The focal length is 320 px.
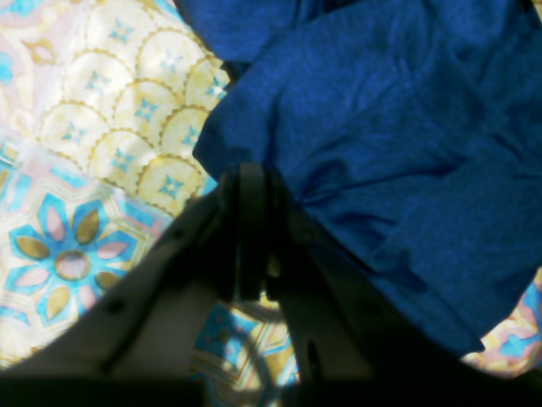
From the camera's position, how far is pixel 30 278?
0.16 m

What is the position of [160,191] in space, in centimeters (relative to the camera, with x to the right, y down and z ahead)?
(-5.8, -0.6, 16.5)

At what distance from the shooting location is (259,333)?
0.592 feet

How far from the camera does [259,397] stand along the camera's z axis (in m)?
0.18

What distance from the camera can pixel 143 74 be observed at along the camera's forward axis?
0.16m

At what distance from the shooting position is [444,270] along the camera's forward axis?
0.17 m

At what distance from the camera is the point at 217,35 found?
5.93 inches

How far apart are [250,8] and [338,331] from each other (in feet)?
0.48

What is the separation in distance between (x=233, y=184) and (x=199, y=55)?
0.09m

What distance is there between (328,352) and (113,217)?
0.14 meters

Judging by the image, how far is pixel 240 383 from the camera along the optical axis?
0.18 meters

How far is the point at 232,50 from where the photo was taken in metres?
0.15

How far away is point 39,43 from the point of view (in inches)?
5.93

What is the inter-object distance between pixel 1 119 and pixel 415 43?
0.21 m

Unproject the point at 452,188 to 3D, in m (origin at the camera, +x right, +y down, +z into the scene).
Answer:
(0.095, -0.008, 0.173)

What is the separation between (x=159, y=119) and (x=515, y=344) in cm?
24.8

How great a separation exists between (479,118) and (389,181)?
5.6cm

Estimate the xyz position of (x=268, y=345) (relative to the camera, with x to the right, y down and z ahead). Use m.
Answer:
(-0.002, 0.081, 0.182)
